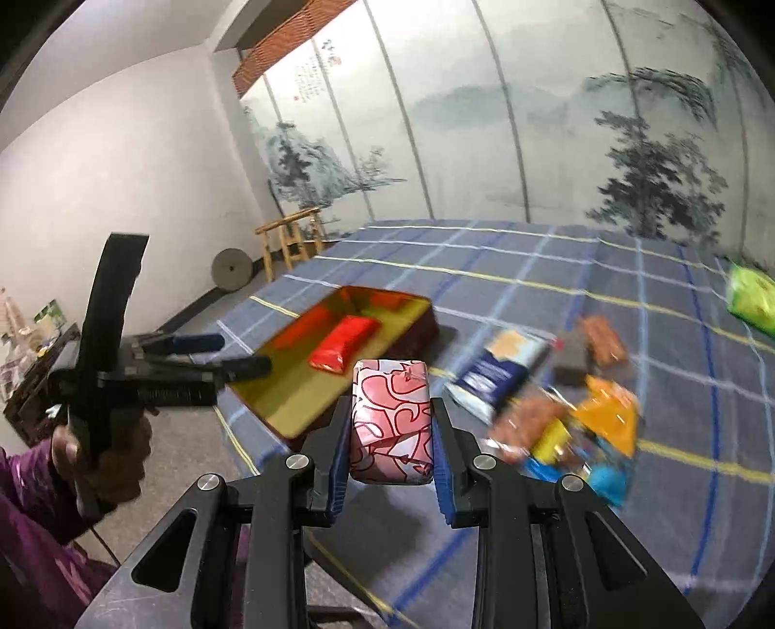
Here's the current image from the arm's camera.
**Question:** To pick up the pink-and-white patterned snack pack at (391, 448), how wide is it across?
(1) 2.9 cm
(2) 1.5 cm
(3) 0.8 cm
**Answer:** 1

